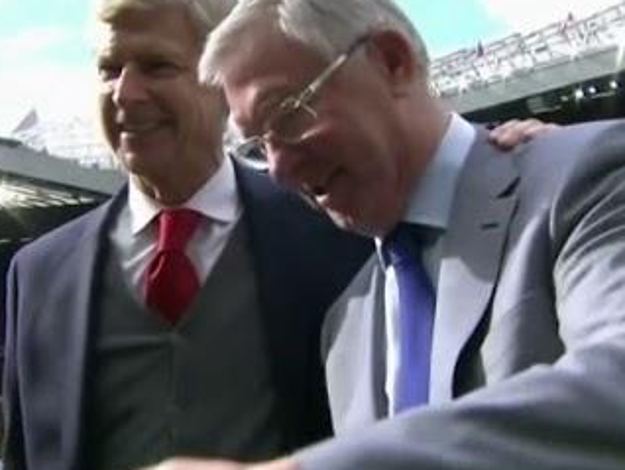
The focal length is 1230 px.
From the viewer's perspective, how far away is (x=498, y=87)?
1909cm

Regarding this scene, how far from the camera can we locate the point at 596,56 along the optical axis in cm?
1823

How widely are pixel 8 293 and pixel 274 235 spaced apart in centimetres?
37

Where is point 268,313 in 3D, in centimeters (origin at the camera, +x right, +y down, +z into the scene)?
(-5, 9, 149)

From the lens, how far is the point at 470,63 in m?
21.4

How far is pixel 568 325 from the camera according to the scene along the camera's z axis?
3.01 feet

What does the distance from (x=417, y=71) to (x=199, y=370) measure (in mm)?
461

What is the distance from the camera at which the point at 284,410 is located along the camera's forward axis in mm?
1444

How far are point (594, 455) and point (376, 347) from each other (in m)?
0.59

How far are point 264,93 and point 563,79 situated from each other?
17627 millimetres

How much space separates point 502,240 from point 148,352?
58 centimetres

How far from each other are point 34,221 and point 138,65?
2139 centimetres

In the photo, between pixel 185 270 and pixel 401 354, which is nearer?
pixel 401 354

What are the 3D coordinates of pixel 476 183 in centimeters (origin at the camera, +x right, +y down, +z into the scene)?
(15, -5, 118)

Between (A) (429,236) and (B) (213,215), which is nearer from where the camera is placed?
(A) (429,236)

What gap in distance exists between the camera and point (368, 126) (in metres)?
1.22

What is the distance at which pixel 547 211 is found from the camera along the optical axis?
3.41ft

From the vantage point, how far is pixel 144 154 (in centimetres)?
153

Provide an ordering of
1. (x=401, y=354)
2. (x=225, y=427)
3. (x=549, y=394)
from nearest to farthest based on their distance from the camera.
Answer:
(x=549, y=394), (x=401, y=354), (x=225, y=427)

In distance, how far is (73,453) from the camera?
1.45 m

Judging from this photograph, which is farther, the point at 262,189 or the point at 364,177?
the point at 262,189

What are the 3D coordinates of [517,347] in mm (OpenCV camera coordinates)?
(161, 88, 995)

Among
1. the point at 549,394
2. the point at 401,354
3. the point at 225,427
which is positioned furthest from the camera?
the point at 225,427
